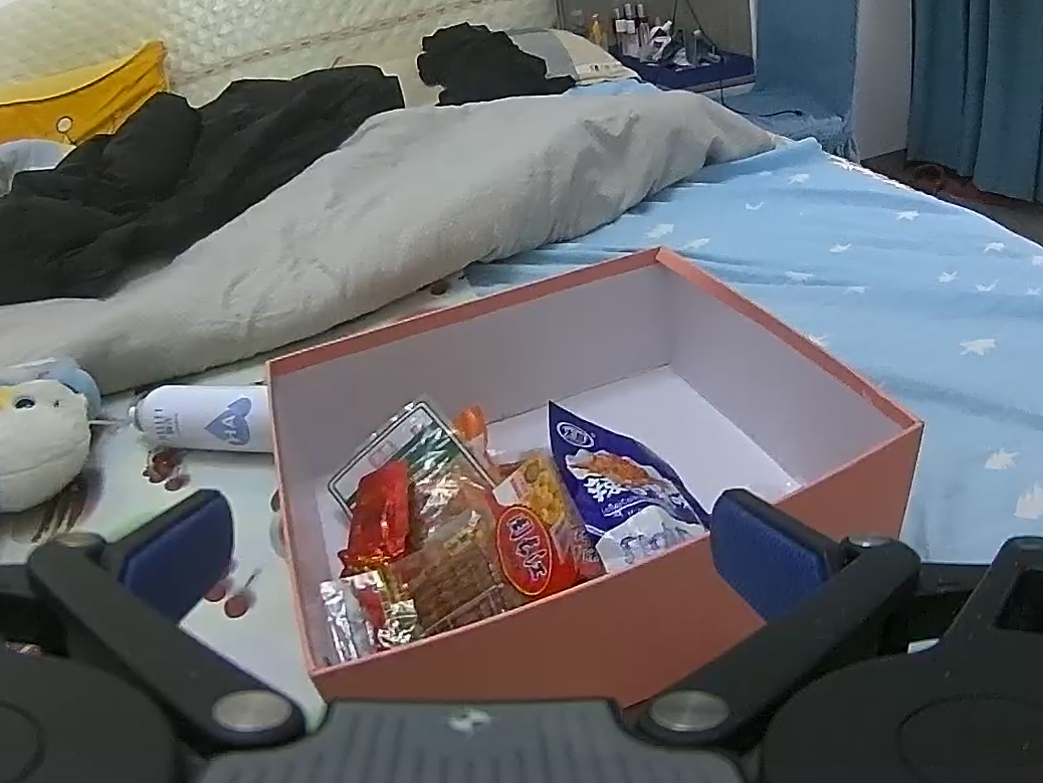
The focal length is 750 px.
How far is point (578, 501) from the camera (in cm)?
43.8
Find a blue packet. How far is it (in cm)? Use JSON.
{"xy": [637, 511], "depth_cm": 41.9}
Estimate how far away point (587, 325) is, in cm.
60.5
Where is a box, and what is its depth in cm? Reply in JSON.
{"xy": [648, 347], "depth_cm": 63.0}
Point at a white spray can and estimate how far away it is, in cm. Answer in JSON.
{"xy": [173, 415], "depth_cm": 62.5}
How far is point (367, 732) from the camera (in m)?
0.053
